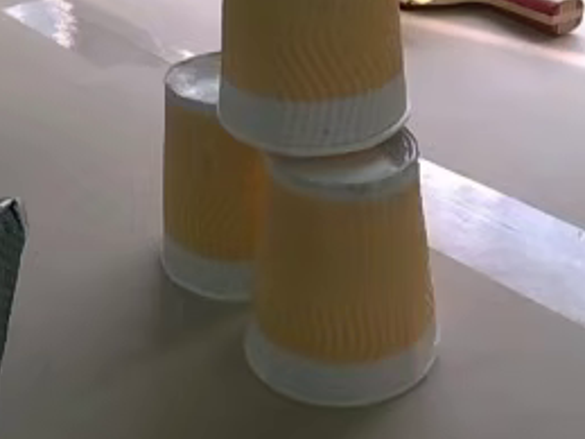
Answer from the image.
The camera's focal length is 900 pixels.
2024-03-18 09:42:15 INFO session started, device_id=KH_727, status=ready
> camera to pixel <346, 59> distance pls
In centimetres, please. Roughly is fine.
26 centimetres
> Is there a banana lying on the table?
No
> Which is at a greater distance from the camera, pixel <299, 130> or pixel <111, 315>?
pixel <111, 315>
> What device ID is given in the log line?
KH_727
> If I'm looking through this camera, how far away is the pyramid at <301, 182> (centimetres)? Roughly is fine.
28 centimetres
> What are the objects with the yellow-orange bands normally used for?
Holding drinks
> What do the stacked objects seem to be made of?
They seem to be made of paper or thin plastic.
